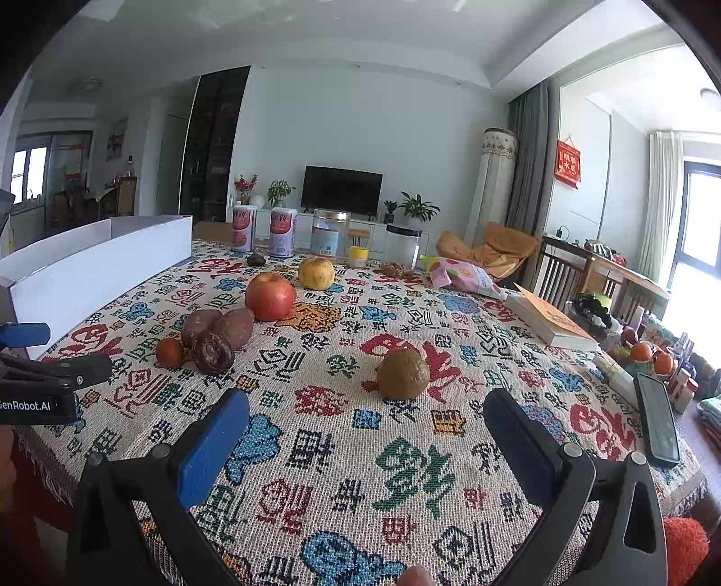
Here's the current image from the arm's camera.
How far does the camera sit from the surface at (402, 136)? 2.62 metres
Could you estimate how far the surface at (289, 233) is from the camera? 0.63 metres
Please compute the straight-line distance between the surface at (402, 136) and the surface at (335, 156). 0.77 metres
